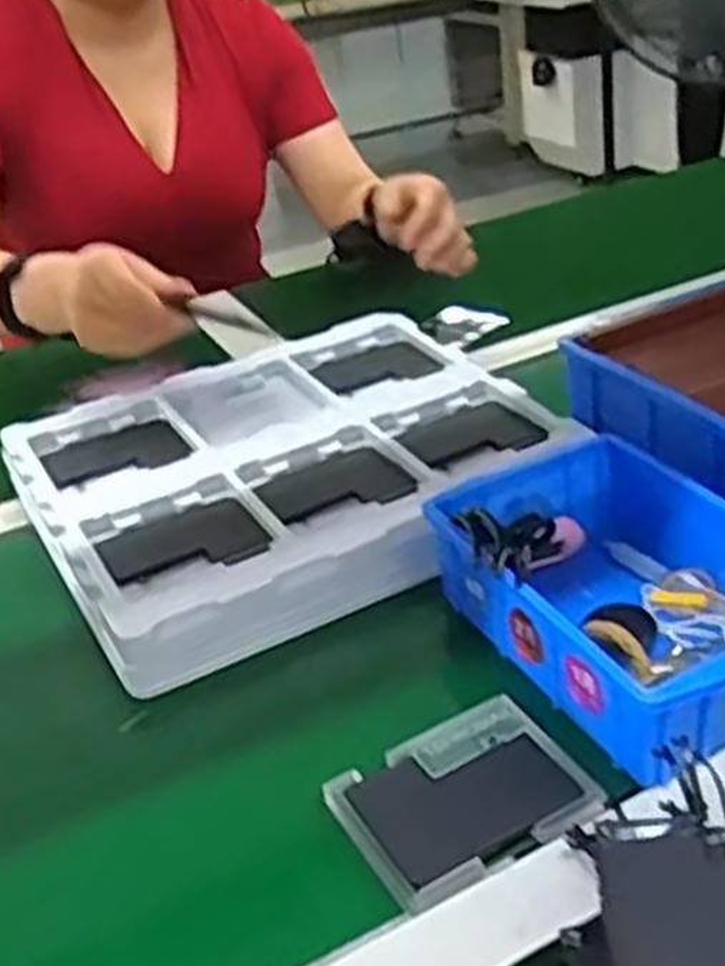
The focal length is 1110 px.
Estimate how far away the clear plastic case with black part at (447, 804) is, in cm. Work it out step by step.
Edge pixels: (360, 854), (558, 746)
Actual size ≈ 10.4 cm
Apparent size = √((558 - 360)² + (854 - 746)²) = 226 px
Distance from the camera = focal length × actual size / apparent size = 1110 × 10.4 / 226 = 51.1 cm
